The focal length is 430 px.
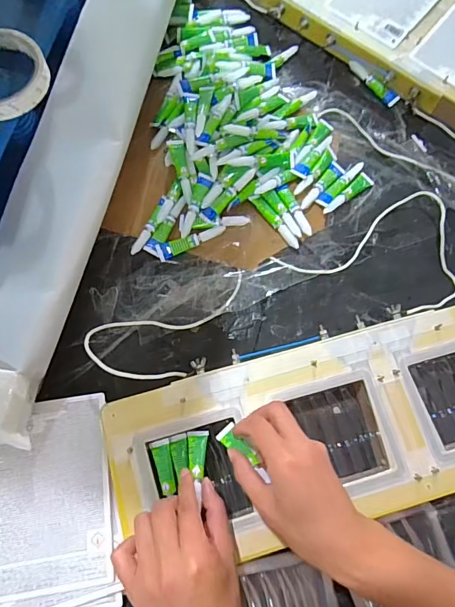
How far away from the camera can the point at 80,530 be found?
39.5 cm

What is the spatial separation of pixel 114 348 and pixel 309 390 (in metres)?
0.211

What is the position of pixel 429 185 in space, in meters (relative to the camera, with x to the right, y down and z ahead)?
(0.253, -0.147, 0.535)

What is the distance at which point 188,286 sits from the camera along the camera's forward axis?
49.0 cm

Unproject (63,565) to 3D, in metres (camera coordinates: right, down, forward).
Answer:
(-0.147, 0.235, 0.384)

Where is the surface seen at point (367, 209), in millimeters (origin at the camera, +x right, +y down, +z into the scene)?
(170, -115, 523)

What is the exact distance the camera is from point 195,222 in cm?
49.6

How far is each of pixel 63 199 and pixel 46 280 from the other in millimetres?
84

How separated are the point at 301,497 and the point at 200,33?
0.585m

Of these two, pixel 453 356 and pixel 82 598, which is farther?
pixel 453 356

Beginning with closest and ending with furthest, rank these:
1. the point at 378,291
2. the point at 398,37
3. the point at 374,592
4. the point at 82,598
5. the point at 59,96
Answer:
the point at 374,592, the point at 82,598, the point at 59,96, the point at 378,291, the point at 398,37

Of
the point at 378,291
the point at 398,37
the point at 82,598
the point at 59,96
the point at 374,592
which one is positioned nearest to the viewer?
the point at 374,592

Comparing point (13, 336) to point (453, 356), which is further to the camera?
point (453, 356)

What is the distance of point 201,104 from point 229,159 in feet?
0.259

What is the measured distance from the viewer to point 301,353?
437 millimetres

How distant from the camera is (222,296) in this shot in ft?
1.593

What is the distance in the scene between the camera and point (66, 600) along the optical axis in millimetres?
381

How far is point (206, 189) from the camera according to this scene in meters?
0.503

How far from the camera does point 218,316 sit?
481mm

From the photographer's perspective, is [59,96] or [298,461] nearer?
[298,461]

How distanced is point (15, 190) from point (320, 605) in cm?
48.0

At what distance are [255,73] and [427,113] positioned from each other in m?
0.231

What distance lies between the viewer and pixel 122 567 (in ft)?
1.076
